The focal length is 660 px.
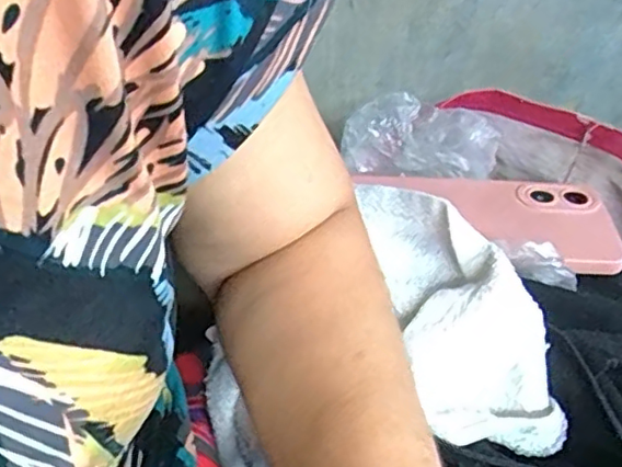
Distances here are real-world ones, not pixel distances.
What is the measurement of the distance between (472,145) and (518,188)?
4.0 centimetres

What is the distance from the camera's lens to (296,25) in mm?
216

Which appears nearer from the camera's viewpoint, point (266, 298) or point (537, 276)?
point (266, 298)

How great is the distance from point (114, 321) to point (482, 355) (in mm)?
188

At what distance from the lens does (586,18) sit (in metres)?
0.59

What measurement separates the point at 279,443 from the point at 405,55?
388mm

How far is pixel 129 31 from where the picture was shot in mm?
186

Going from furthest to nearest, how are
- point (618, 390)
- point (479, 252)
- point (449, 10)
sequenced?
1. point (449, 10)
2. point (479, 252)
3. point (618, 390)

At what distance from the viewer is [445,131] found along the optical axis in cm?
44.8

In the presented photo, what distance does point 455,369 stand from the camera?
1.067 feet

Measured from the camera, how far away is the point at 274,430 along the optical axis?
0.25 m

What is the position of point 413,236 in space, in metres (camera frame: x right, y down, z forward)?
(0.060, 0.002, 0.382)

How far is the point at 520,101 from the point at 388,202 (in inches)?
5.45

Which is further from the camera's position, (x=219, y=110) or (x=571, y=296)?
(x=571, y=296)

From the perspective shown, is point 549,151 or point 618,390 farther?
point 549,151

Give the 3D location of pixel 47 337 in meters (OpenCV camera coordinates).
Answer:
(-0.082, 0.032, 0.203)

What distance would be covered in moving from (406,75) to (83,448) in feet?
1.41

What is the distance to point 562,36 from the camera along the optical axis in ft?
1.98

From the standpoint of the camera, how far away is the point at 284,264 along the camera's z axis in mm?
279

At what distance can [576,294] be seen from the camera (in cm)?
36.4

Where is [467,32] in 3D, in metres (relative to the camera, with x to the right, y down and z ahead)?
(0.132, -0.170, 0.558)

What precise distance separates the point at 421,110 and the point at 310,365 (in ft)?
0.91

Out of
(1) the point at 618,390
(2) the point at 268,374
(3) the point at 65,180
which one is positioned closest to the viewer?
(3) the point at 65,180
